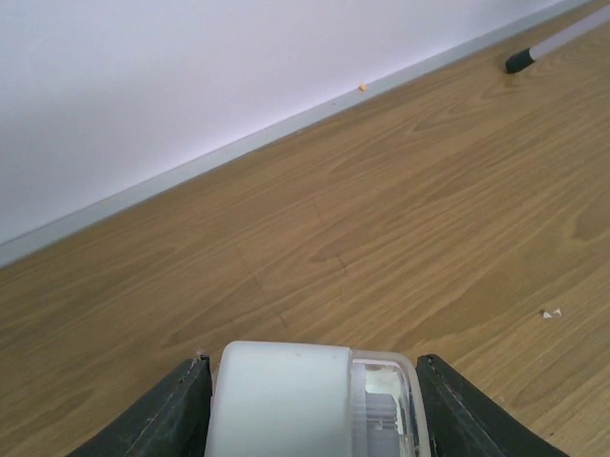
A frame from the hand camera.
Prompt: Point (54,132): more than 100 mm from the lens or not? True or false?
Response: True

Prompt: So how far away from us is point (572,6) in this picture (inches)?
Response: 20.4 in

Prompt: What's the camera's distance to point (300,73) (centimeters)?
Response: 37.6 cm

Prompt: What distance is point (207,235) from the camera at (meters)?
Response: 0.330 m

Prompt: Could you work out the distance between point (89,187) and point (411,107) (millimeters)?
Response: 312 mm

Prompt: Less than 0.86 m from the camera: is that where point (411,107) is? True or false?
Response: True

